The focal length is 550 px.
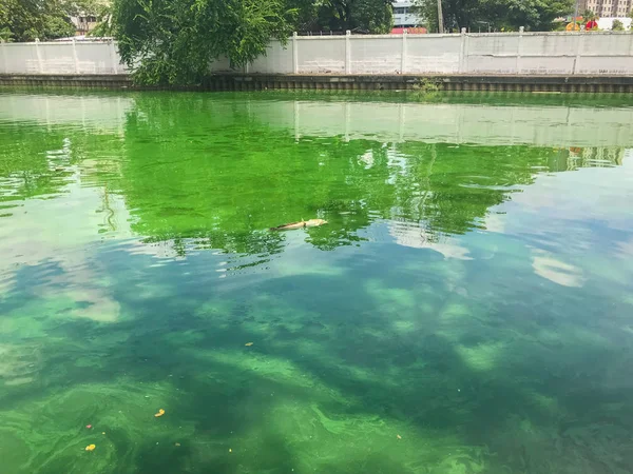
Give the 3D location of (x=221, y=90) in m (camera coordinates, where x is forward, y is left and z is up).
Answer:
(22.98, 3.98, 6.13)

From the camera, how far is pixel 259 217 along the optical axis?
545 centimetres

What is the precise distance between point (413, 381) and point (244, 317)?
120cm

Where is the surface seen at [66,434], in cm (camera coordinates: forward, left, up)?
(255, 115, -91)

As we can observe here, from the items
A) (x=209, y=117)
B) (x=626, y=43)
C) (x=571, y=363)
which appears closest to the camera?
(x=571, y=363)

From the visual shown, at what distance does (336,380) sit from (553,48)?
19.9 m

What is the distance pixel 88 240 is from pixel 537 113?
40.8 feet

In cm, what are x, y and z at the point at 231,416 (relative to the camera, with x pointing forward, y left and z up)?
(264, 41, -86)

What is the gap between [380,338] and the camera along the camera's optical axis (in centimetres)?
331

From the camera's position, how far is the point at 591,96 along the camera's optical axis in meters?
18.4

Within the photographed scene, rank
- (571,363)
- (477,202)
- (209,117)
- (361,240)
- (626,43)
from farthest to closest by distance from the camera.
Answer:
(626,43)
(209,117)
(477,202)
(361,240)
(571,363)

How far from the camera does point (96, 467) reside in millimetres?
2344

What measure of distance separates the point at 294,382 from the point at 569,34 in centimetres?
2011

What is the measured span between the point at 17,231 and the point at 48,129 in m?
7.97

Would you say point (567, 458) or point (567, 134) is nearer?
point (567, 458)

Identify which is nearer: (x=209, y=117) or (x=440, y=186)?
(x=440, y=186)

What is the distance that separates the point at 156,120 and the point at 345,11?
69.8ft

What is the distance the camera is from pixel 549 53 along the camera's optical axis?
19547 millimetres

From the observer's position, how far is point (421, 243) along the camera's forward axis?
4746 mm

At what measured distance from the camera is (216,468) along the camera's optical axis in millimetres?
2312

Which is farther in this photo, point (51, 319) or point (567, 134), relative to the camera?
point (567, 134)

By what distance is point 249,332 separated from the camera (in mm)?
3389

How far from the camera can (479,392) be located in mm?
2822
